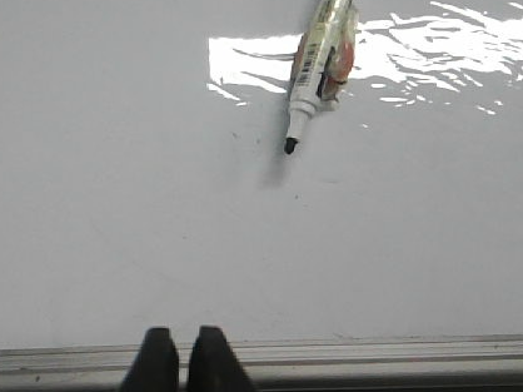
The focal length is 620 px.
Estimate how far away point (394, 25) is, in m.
0.335
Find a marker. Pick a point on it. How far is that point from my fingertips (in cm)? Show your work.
Where the fingertips would meet: at (181, 372), depth ≈ 11.6 cm
Marker: at (323, 64), depth ≈ 30.3 cm
Ahead = object depth - fingertip depth = 30.3 - 11.6 = 18.7 cm
Right of the fingertips ≈ 6.9 cm
Down from the fingertips ≈ -9.8 cm
Straight-line distance = √(ahead² + right² + down²) = √(18.7² + 6.9² + (-9.8)²) = 22.2 cm
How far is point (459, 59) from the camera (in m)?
0.329
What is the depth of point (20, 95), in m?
0.325
